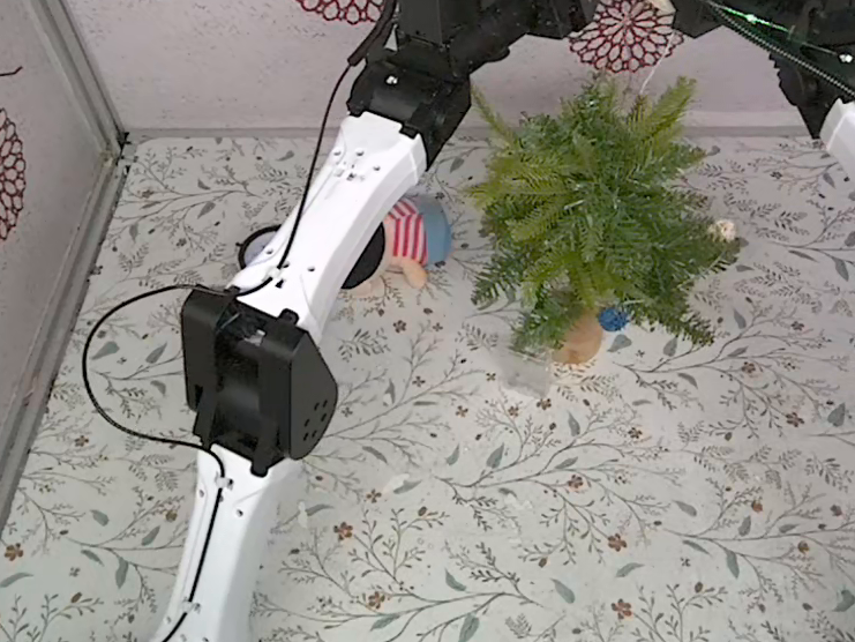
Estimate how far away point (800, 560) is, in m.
0.860
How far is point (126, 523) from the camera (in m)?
0.886
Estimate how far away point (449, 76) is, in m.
0.684
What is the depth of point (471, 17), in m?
0.685
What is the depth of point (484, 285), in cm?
82.8
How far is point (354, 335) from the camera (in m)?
1.031
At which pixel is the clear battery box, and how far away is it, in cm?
(515, 371), 96.2 cm
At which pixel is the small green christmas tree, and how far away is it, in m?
(592, 209), 0.764 m
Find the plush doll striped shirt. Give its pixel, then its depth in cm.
(418, 230), 104.7 cm
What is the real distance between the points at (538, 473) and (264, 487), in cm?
38.5
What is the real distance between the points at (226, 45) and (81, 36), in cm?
18.6
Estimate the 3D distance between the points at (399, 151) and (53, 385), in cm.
60.7
